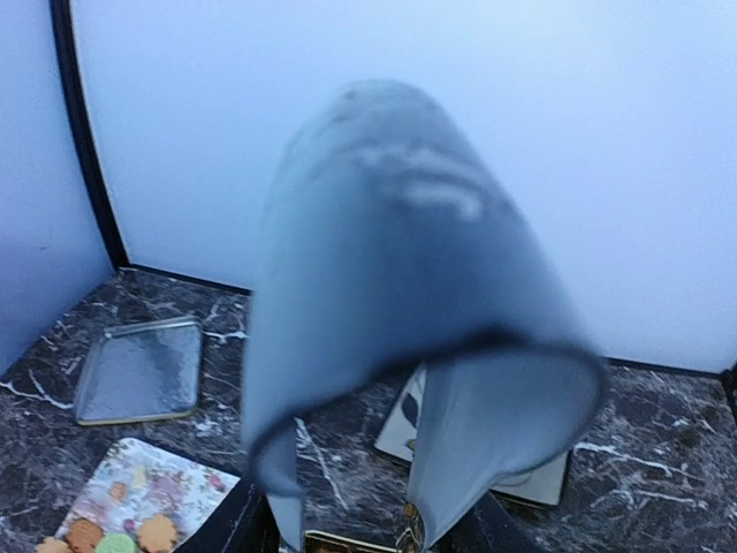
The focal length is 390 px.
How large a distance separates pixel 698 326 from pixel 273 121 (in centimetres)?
68.1

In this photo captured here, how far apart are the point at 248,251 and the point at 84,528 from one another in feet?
1.525

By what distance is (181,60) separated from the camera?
472 millimetres

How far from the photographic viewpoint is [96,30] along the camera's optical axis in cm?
47.5

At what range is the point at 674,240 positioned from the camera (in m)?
0.390

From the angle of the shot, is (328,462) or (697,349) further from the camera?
(697,349)

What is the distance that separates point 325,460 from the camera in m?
0.387

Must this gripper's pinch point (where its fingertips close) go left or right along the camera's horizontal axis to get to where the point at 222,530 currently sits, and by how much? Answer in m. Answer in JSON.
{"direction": "left", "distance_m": 0.025}

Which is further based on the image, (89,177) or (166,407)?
(89,177)

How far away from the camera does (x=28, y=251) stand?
0.527 m

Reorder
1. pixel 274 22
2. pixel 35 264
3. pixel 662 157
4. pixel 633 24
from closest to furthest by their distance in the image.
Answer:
pixel 633 24 < pixel 662 157 < pixel 274 22 < pixel 35 264

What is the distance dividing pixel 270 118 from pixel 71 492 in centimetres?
52.8

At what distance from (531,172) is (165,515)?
545 mm

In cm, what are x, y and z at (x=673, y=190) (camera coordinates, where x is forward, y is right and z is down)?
(36.2, 37.9, -10.5)

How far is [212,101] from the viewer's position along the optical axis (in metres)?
0.496

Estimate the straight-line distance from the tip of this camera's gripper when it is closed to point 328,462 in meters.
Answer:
0.327

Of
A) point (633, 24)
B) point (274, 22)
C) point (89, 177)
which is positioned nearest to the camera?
point (633, 24)

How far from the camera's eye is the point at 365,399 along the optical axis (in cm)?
45.6

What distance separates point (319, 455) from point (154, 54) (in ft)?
1.955

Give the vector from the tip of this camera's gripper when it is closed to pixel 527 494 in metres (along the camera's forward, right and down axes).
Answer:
(0.231, 0.168, 0.162)

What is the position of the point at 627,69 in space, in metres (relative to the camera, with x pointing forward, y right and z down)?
(0.316, 0.291, -0.224)

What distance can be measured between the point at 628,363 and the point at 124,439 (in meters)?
0.678

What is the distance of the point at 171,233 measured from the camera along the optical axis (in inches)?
25.99

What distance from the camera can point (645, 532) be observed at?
27.4 cm

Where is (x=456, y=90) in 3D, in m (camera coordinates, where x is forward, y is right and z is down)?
(0.397, 0.110, -0.208)

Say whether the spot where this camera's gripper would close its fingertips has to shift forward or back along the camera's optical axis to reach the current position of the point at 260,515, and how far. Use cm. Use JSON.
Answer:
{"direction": "back", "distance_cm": 2.5}

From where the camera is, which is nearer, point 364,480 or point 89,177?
point 364,480
